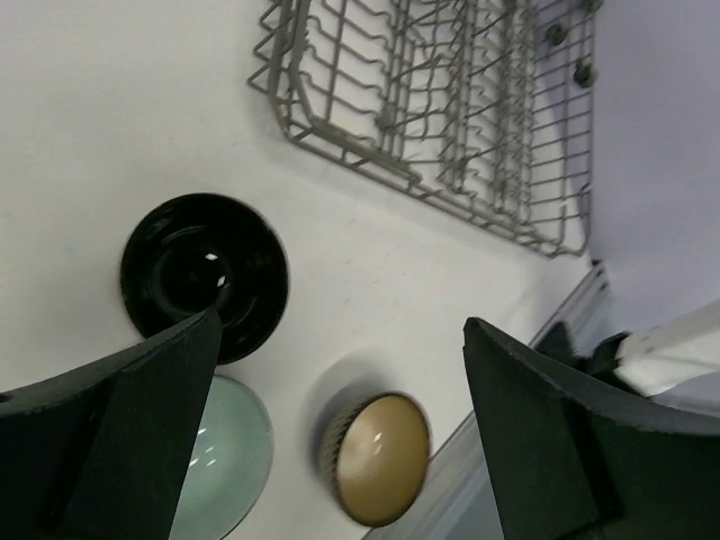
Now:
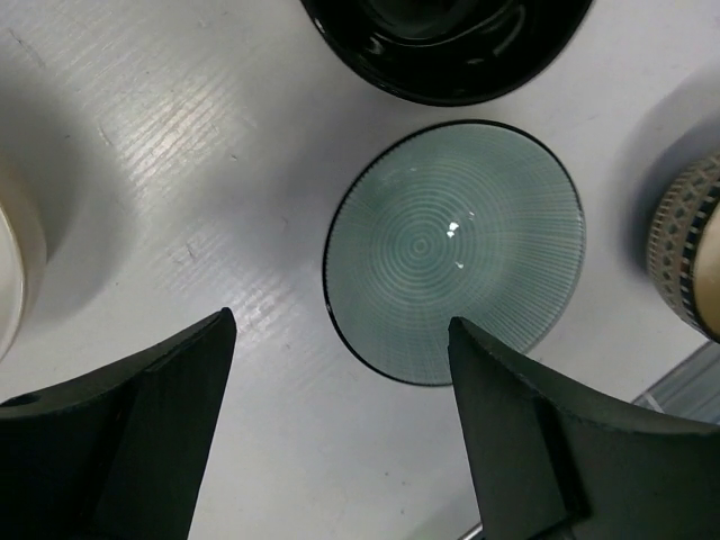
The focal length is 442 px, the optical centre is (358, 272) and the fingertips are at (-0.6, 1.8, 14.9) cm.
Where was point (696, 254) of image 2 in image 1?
[337, 461]
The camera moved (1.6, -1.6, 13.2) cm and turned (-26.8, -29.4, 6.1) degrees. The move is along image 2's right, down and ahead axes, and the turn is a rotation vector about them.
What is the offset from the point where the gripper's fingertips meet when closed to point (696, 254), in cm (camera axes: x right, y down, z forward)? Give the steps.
In image 1: (337, 461)
Lens distortion: small
With the camera's turn undone = (337, 461) rotated by (26.8, 29.4, -6.1) degrees = (586, 237)
Parallax in x = 586 − 696 = -110 px
Pixels from centre = 586 − 358 = 228 px
Depth = (focal length × move right − pixels from centre × move ahead) / parallax = (442 × 1.6 − 228 × 13.2) / (-110) = (707.2 − 3009.6) / (-110) = -2302.4 / (-110) = 20.9 cm
Right of the camera ≈ 16.3 cm
Down from the camera ≈ -0.9 cm
Offset = (right, down, depth) − fingertips = (16.3, -0.9, 20.9) − (-0.6, 1.8, 14.9) = (16.9, -2.7, 6.0) cm
Between the fingers? no
